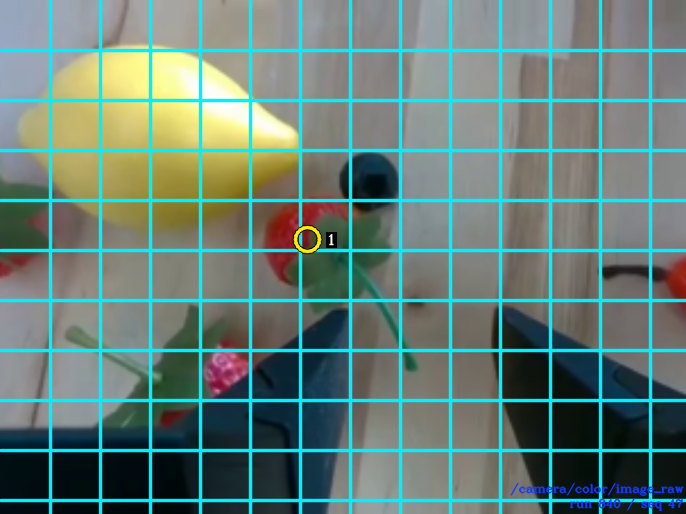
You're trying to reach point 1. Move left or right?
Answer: Hmm, left.
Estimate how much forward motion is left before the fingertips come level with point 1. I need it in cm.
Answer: 1.4 centimeters more.
